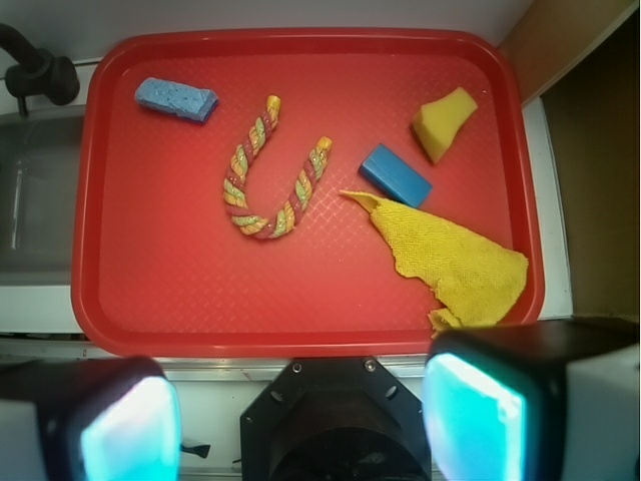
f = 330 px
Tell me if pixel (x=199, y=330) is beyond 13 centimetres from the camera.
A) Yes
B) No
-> A) Yes
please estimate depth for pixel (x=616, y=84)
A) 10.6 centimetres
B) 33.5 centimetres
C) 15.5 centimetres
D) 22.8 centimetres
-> D) 22.8 centimetres
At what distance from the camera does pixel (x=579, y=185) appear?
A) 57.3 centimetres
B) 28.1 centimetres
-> B) 28.1 centimetres
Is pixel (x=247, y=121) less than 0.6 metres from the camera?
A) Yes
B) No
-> A) Yes
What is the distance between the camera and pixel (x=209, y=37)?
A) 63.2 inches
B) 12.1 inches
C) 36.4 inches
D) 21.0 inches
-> B) 12.1 inches
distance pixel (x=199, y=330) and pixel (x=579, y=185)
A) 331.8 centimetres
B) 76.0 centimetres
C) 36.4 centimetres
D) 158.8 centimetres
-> C) 36.4 centimetres
